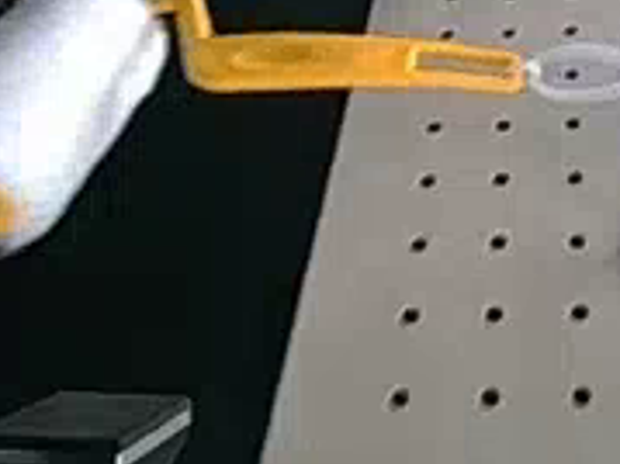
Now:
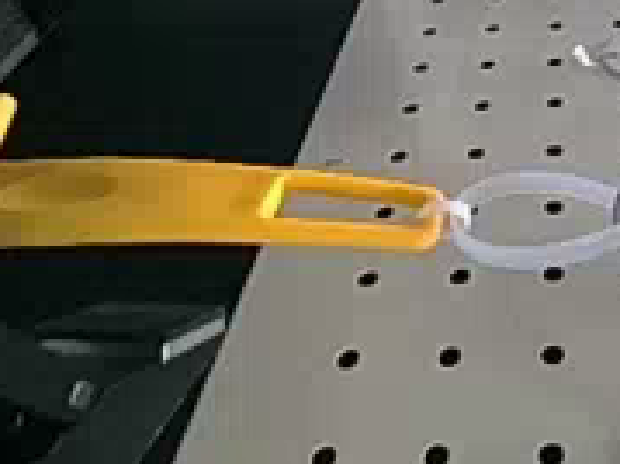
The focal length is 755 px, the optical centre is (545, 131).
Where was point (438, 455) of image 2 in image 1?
[498, 242]
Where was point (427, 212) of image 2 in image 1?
[512, 69]
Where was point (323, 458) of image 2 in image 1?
[419, 244]
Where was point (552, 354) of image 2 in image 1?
[574, 178]
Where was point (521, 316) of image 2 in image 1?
[550, 153]
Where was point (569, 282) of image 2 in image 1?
[584, 129]
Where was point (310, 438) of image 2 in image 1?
[407, 231]
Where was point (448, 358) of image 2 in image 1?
[500, 180]
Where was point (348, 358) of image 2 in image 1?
[427, 180]
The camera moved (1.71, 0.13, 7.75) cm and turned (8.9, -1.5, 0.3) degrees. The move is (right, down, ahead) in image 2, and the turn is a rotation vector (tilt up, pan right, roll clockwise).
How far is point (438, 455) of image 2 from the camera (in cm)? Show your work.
Match in image 1: (498, 242)
Lens distortion: small
Corrected for the turn = (498, 242) rotated by (-8.9, 1.5, -0.3) degrees = (517, 366)
Disparity in y = 366 - 455 = -89 px
Pixels from centre = 366 - 131 = 235 px
Depth = (focal length * move down - pixels from centre * move ahead) / disparity = (755 * 0.13 - 235 * 7.75) / (-89) = (98.15 - 1821.25) / (-89) = -1723.1 / (-89) = 19.4 cm
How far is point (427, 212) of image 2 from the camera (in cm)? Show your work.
Match in image 1: (512, 69)
Lens distortion: small
Corrected for the turn = (512, 69) rotated by (-8.9, 1.5, -0.3) degrees = (532, 187)
Disparity in x = 532 - 427 = 105 px
Pixels from centre = 532 - 545 = -13 px
Depth = (focal length * move right - pixels from centre * move ahead) / disparity = (755 * 1.71 - (-13) * 7.75) / 105 = (1291.05 - (-100.75)) / 105 = 1391.8 / 105 = 13.3 cm
